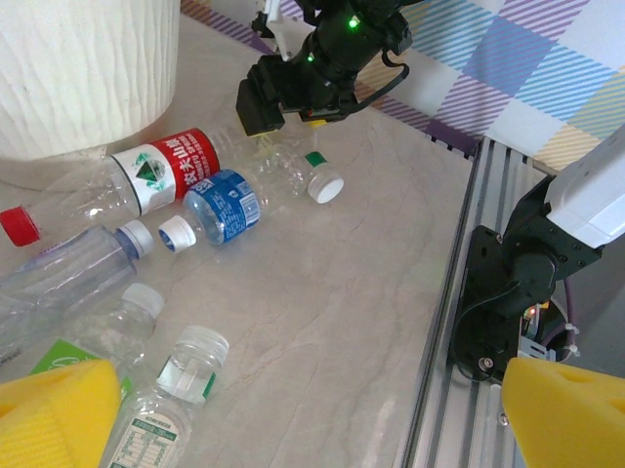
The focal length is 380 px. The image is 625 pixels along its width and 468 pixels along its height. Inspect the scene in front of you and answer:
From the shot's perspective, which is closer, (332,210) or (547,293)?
(547,293)

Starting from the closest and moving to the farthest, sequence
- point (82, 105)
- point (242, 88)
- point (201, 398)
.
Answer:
point (201, 398) < point (82, 105) < point (242, 88)

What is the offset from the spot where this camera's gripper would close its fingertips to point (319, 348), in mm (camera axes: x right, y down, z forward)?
(11, 72, 269)

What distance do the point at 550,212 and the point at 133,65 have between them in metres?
0.371

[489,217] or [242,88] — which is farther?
[489,217]

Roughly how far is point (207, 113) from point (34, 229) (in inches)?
10.19

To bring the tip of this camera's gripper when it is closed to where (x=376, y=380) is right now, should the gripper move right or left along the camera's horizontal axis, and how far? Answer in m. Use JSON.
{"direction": "right", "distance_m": 0.064}

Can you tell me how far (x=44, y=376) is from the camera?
0.080m

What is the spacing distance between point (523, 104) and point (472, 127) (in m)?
0.082

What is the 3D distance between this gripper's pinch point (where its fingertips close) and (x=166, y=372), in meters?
0.230

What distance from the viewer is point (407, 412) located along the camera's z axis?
348mm

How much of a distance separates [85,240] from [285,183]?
0.195m

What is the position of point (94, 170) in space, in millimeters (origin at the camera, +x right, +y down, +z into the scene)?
(-203, -62, 363)

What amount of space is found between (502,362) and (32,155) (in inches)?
19.23

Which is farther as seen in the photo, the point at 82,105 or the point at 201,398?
the point at 82,105

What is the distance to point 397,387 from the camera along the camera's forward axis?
0.359 m

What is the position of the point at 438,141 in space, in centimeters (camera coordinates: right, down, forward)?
(21.5, -15.3, 62.3)

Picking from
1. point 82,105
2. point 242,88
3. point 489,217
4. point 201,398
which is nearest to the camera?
point 201,398

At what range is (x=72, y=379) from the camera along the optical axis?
0.078m

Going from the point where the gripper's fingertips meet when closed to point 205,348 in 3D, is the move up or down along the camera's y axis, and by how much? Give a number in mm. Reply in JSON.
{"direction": "down", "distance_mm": 52}

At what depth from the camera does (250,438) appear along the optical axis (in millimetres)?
305

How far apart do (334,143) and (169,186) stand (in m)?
0.249

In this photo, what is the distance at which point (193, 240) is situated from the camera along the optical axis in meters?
0.354

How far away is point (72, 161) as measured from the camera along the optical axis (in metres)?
0.356

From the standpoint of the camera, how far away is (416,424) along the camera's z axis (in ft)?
1.129

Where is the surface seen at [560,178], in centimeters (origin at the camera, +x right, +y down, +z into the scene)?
(22.2, -4.9, 33.2)

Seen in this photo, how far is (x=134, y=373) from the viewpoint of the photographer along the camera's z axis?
1.018 feet
